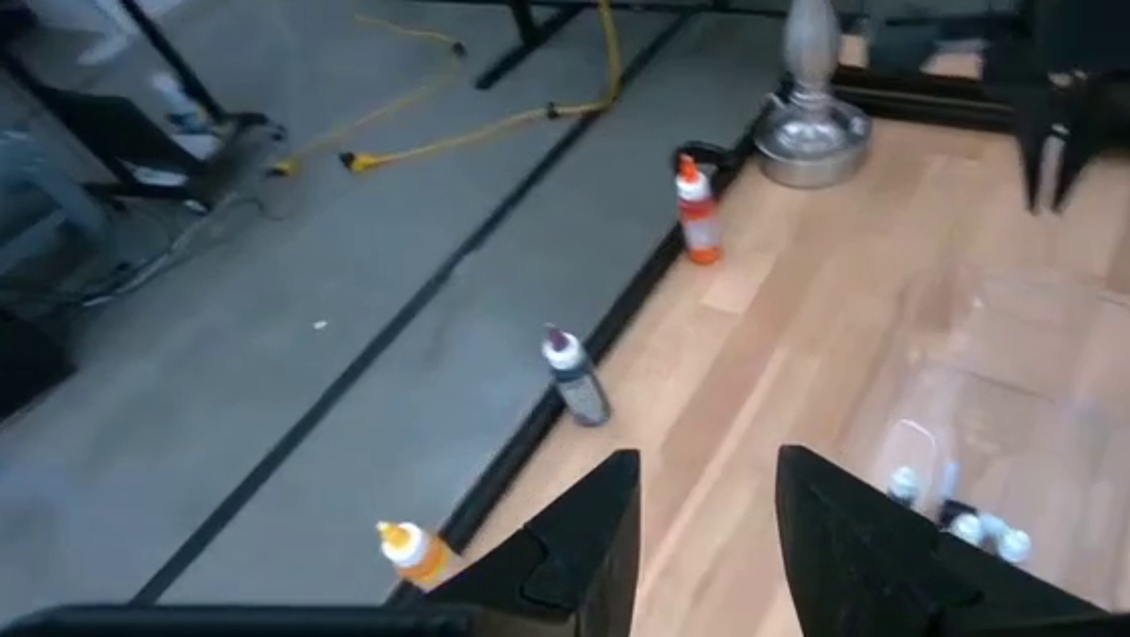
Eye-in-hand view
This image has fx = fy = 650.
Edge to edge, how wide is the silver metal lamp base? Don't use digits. Three inches.
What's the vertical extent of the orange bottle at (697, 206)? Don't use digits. Four inches.
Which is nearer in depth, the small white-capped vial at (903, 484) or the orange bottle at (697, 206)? The small white-capped vial.
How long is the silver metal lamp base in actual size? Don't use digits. Five inches.
